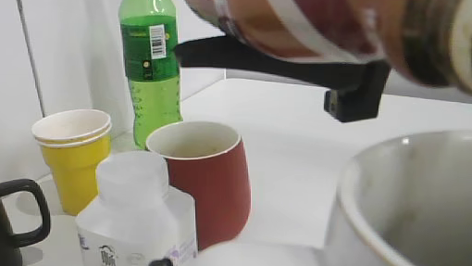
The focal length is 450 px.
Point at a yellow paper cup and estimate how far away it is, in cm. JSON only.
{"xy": [76, 153], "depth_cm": 40.0}
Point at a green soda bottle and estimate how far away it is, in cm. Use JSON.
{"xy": [151, 52], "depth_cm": 47.4}
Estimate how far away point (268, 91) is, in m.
0.712
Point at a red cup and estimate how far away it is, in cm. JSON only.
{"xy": [202, 182], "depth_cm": 33.9}
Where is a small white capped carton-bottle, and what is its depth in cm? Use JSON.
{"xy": [133, 234], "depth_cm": 23.7}
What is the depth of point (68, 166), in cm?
40.7
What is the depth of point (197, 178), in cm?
33.7
